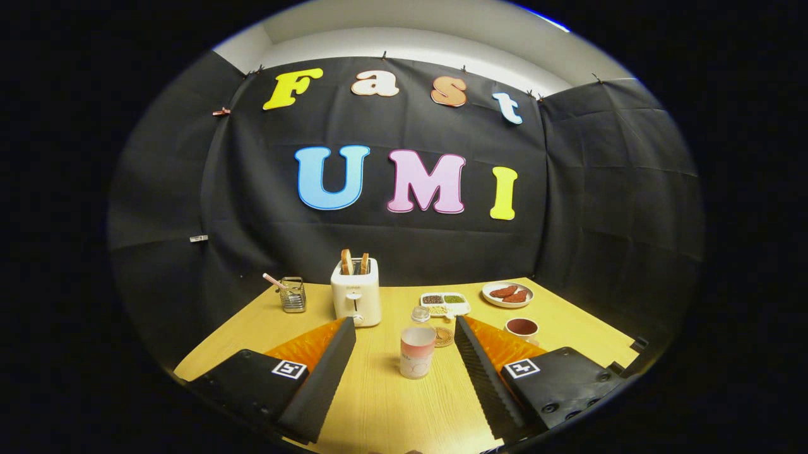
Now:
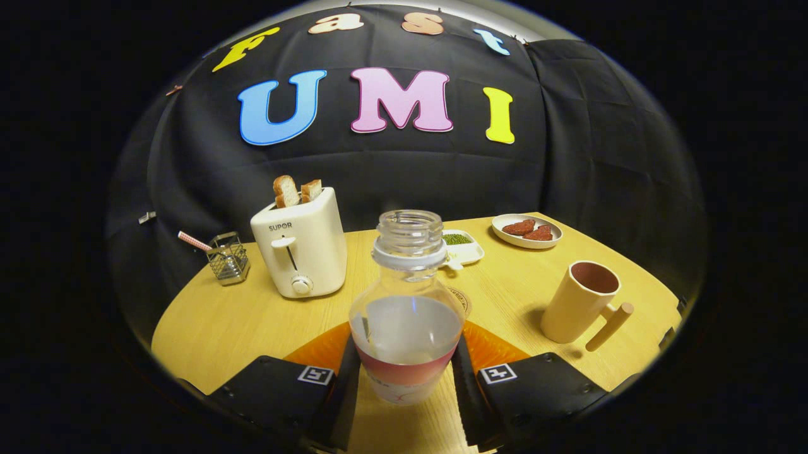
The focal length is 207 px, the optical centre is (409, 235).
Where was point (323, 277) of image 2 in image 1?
[371, 317]
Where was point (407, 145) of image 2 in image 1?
[427, 224]
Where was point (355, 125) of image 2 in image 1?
[390, 205]
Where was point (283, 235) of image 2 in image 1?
[353, 292]
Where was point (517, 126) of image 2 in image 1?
[518, 202]
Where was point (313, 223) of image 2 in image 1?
[372, 288]
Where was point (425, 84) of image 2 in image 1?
[446, 169]
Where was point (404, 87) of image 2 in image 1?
[429, 172]
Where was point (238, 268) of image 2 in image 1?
[302, 303]
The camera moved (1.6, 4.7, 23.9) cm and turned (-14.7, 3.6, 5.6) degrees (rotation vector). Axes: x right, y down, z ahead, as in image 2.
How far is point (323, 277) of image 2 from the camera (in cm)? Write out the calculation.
Match in image 1: (371, 317)
Lens distortion: too large to triangulate
Depth ≈ 29.1 cm
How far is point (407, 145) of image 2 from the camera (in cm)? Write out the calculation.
Match in image 1: (427, 224)
Lens distortion: too large to triangulate
Depth ≈ 60.7 cm
